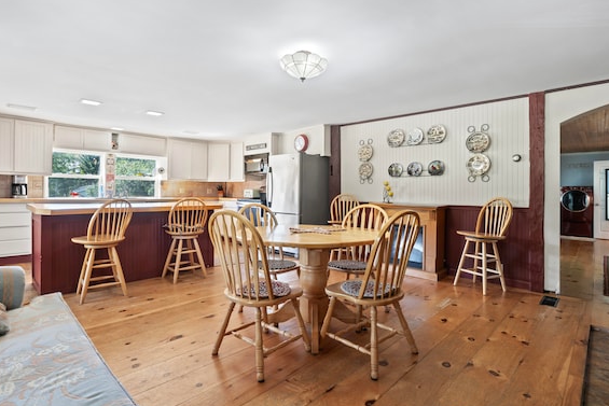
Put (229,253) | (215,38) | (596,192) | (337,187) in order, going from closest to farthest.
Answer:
(229,253), (215,38), (337,187), (596,192)

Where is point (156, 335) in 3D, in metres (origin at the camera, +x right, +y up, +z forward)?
(-1.05, -0.94, 2.30)

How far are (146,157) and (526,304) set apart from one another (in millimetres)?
6329

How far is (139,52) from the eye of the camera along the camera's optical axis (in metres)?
2.55

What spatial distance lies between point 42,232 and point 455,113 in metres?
4.75

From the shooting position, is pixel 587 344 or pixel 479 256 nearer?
pixel 587 344

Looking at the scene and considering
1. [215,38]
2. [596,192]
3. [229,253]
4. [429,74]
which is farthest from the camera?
[596,192]

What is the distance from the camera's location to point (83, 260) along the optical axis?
10.7 feet

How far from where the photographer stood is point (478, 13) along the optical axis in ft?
6.66

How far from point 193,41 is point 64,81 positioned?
1789 millimetres

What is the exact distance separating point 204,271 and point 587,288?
433 centimetres

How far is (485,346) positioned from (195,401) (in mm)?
1881

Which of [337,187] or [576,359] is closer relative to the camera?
[576,359]

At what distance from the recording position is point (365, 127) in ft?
16.5

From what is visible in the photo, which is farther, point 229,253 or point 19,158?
point 19,158

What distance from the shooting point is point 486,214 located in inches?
151

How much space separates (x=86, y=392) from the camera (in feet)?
3.32

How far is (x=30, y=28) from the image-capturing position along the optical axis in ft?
7.09

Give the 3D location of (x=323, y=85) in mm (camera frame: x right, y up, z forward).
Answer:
(197, 1221, 3376)

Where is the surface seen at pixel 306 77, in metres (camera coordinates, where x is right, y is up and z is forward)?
(0.02, 1.05, 2.71)

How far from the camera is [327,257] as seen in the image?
7.68 feet

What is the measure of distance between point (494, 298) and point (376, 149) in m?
2.51

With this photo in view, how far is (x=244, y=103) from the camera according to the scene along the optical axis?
4085mm
